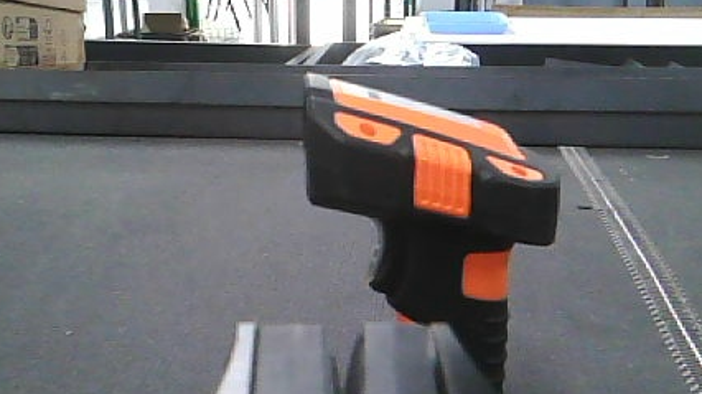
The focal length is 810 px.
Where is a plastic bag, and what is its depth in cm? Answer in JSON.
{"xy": [399, 48], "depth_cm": 169.0}
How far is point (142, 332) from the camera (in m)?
0.505
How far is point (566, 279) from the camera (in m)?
0.571
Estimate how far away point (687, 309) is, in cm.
52.6
